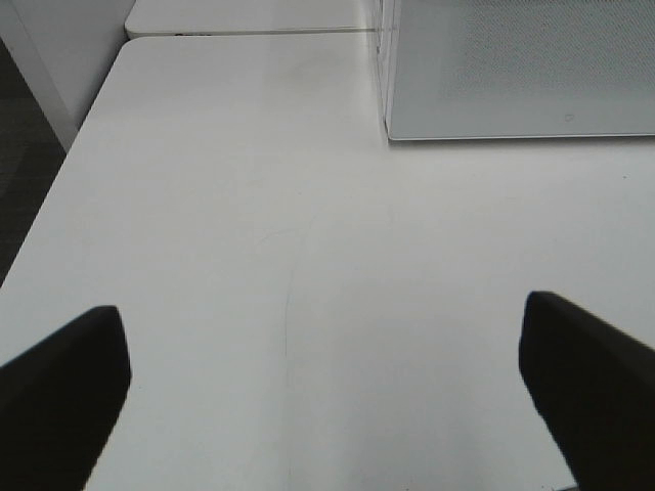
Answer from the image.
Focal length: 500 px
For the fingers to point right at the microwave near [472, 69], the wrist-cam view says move up.
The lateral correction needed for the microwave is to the right.
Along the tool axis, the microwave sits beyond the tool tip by 38 cm.
